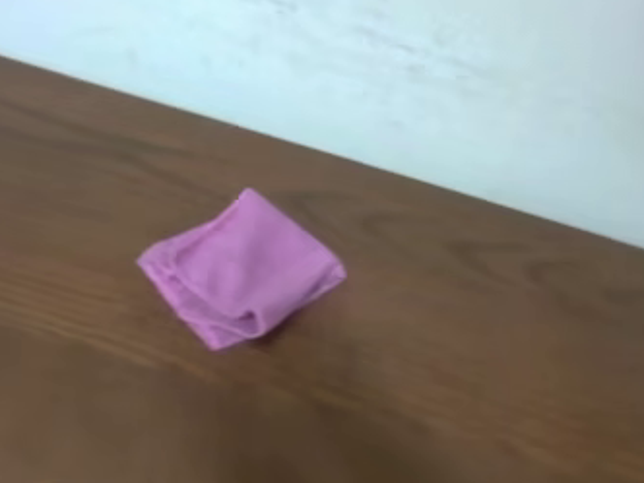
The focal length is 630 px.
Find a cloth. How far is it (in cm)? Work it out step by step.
Location: (243, 268)
Opposite edges: (176, 312), (301, 227)
Apparent size = √((301 - 176)² + (312 - 227)²) = 151 px
True size ≈ 14.6 cm
Depth = focal length · true size / apparent size = 630 · 14.6 / 151 = 60.9 cm
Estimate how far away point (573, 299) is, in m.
0.726
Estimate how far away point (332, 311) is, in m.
0.618
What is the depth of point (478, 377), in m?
0.616
